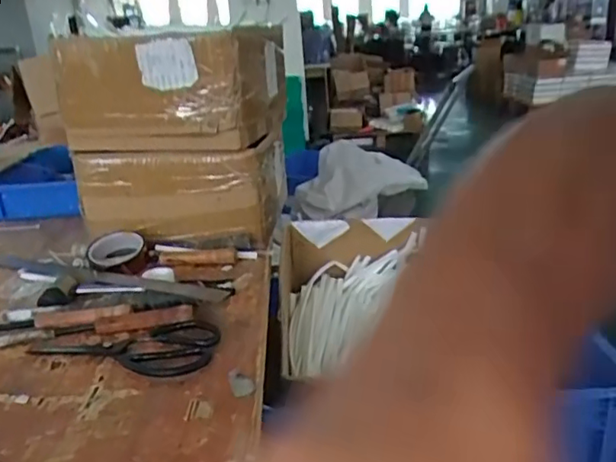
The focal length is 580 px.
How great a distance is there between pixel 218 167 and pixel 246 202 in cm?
8.3

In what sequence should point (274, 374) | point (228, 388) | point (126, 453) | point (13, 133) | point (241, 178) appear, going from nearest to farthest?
point (126, 453) → point (228, 388) → point (274, 374) → point (241, 178) → point (13, 133)

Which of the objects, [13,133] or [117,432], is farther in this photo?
[13,133]

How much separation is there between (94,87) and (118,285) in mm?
376

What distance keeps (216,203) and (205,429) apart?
0.579 metres

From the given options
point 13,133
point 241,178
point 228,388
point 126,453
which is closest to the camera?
point 126,453

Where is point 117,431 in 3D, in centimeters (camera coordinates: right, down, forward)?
(-18.7, 19.6, 56.7)

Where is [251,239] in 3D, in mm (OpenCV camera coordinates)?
(-100, 16, 1038)

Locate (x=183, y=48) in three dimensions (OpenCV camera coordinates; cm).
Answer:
(-20.7, -30.3, 96.1)

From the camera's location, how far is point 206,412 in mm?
583

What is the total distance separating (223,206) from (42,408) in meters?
0.533

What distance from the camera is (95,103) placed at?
1.041 m

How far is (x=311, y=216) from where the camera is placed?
2795 mm

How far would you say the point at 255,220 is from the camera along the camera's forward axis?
1.088 metres

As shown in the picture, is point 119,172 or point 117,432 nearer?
point 117,432

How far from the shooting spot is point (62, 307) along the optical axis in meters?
0.817

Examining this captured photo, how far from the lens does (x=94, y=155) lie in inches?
41.61

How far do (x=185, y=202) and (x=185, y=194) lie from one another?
0.018 m

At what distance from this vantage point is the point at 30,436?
1.867 feet

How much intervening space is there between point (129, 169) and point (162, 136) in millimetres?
86

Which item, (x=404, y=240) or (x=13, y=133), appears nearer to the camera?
(x=404, y=240)

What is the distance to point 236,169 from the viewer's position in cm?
103.4

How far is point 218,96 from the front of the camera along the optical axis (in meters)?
1.003
